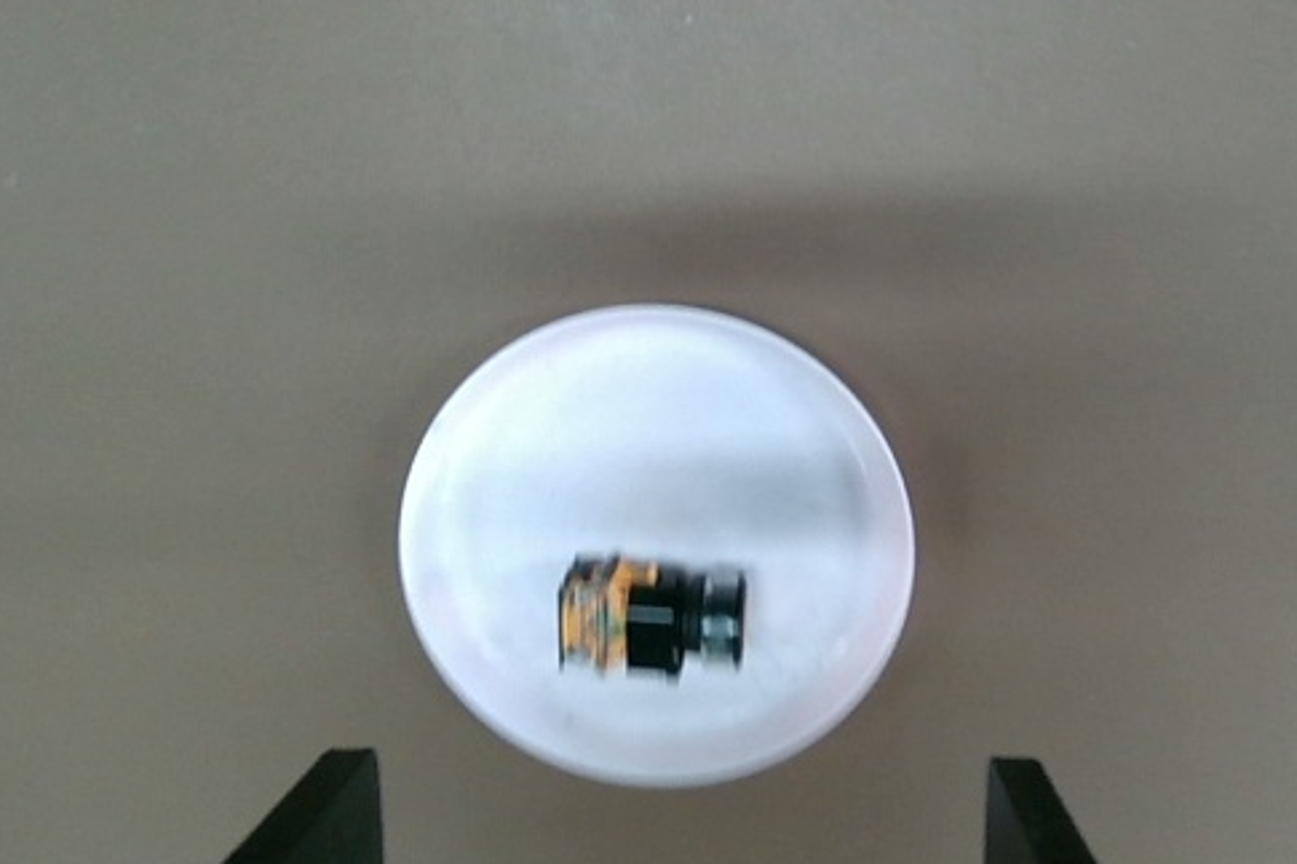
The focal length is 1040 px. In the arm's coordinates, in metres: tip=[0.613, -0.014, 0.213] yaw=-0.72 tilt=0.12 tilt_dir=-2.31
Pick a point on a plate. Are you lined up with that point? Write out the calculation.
Plate: pixel (672, 415)
Spot straight below the gripper: (725, 427)
Gap right in the image ≈ -0.019 m
Gap up in the image ≈ 0.005 m
Image right, in the arm's axes = (cos(yaw), sin(yaw)) = (cos(-0.72), sin(-0.72)) = (0.752, -0.659)
Image up, in the arm's axes = (-sin(yaw), cos(yaw)) = (0.659, 0.752)
Move = gap right × image right + gap up × image up = -0.019 × (0.752, -0.659) + 0.005 × (0.659, 0.752) = (-0.011, 0.016) m
Goal = tip + move = (0.613, -0.014) + (-0.011, 0.016) = (0.602, 0.002) m
Length of the move = √((-0.011)² + 0.016²) = 0.019 m
Lined up (within 0.02 m)? 0.019 < 0.02, so yes
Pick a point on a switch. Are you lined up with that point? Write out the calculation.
Switch: pixel (651, 619)
Spot straight below the gripper: (725, 427)
Gap right in the image ≈ -0.027 m
Gap up in the image ≈ -0.062 m
Image right, in the arm's axes = (cos(yaw), sin(yaw)) = (cos(-0.72), sin(-0.72)) = (0.752, -0.659)
Image up, in the arm's axes = (-sin(yaw), cos(yaw)) = (0.659, 0.752)
Move = gap right × image right + gap up × image up = -0.027 × (0.752, -0.659) + (-0.062) × (0.659, 0.752) = (-0.061, -0.029) m
Goal = tip + move = (0.613, -0.014) + (-0.061, -0.029) = (0.552, -0.043) m
Length of the move = √((-0.061)² + (-0.029)²) = 0.068 m
Lined up (within 0.02 m)? 0.068 ≥ 0.02, so no
